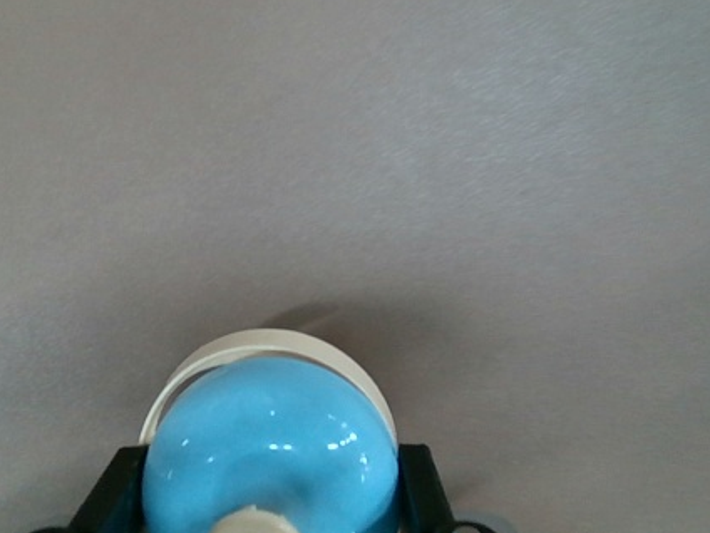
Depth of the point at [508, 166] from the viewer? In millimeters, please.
176
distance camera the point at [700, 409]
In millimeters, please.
179
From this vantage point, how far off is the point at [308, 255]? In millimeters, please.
178
